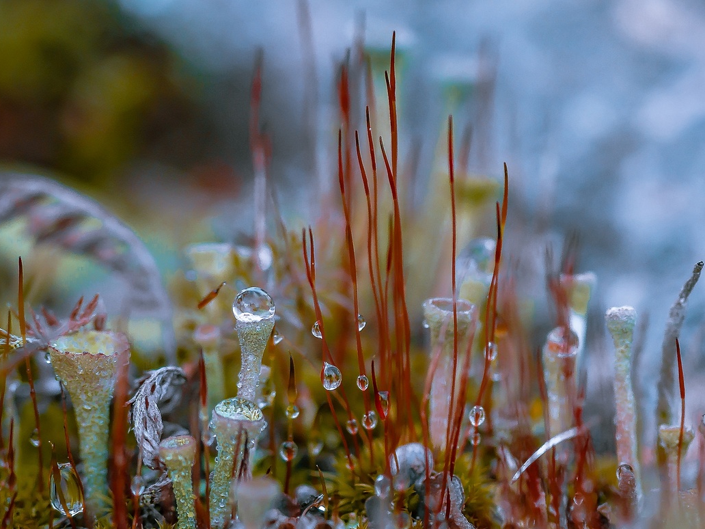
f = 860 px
Operator: For this image, determine the depth of the lichen cup @ <92, 398>. Give it in cm. Leave out the unit.
Robot: 6.2
Operator: In the real world, how long is the lichen cup @ <92, 398>? Give it in cm. Leave out the unit.
Robot: 1.3
Operator: In three-dimensional space, how far apart are the lichen cup @ <92, 398> and the lichen cup rim @ <91, 344>? Give it in cm. Leave out the unit.
Robot: 0.4
